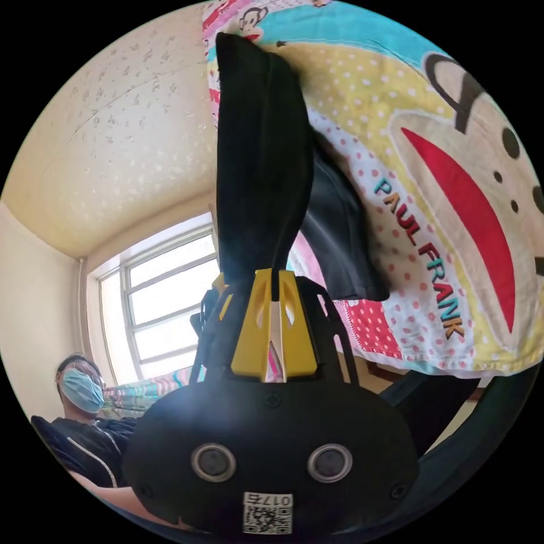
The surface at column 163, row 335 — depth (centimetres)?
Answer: 129.7 centimetres
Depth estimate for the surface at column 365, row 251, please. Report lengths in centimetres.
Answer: 19.0 centimetres
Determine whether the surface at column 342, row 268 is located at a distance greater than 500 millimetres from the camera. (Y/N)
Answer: N
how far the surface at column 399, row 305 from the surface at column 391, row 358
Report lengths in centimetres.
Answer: 12.6 centimetres
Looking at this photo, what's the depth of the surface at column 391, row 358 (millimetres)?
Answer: 209 millimetres
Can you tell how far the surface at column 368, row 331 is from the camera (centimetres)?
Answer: 25.2 centimetres
